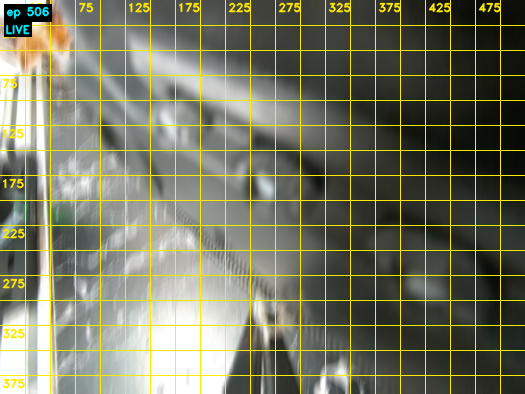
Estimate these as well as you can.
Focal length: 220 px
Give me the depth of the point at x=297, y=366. 15cm
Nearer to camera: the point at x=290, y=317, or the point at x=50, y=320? The point at x=290, y=317
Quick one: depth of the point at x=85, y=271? 21cm
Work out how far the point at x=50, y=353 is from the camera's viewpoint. 18cm
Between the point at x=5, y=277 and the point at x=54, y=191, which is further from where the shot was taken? The point at x=54, y=191
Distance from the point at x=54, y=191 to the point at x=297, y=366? 31cm
